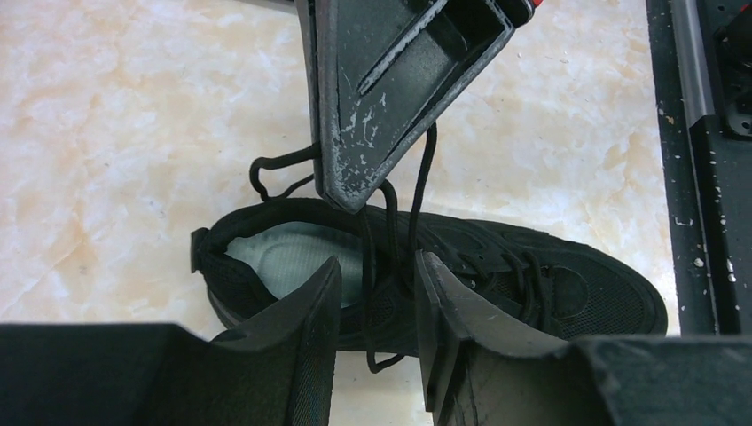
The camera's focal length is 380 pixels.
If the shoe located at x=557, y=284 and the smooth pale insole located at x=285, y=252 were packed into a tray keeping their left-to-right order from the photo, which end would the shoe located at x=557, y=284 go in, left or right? Right.
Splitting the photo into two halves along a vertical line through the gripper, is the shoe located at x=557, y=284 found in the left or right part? Right.
